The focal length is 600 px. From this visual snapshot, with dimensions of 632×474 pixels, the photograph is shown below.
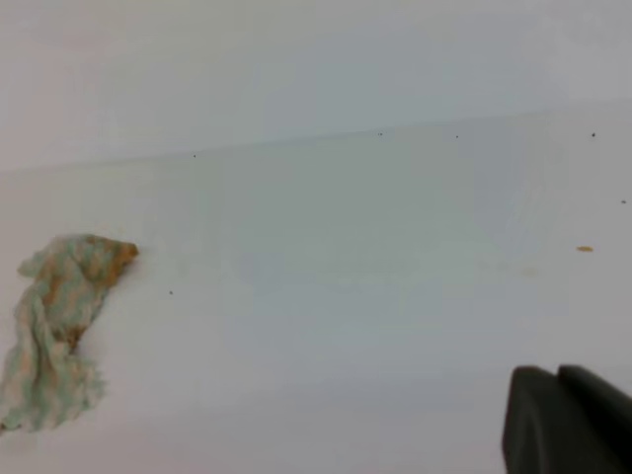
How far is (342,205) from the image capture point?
48.8 centimetres

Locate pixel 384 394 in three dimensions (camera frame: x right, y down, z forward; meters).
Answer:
(0.044, 0.077, 0.333)

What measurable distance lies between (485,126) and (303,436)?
1.280ft

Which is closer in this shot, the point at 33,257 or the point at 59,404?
the point at 59,404

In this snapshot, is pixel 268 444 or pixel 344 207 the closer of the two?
pixel 268 444

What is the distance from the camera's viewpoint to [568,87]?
60.1 centimetres

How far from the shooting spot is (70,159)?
23.08 inches

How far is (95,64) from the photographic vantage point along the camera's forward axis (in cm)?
53.9

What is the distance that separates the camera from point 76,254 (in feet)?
1.44

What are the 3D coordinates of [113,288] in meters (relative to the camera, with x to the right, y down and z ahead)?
(-0.134, 0.024, 0.422)

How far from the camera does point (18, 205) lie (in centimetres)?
52.6

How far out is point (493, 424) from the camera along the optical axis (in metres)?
0.32

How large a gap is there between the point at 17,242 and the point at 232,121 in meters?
0.22

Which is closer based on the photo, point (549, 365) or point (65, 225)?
point (549, 365)

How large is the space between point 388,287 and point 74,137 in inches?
13.88

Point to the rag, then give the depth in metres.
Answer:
[59,326], 0.384 metres

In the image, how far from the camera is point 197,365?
1.168 feet

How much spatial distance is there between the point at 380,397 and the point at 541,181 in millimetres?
269
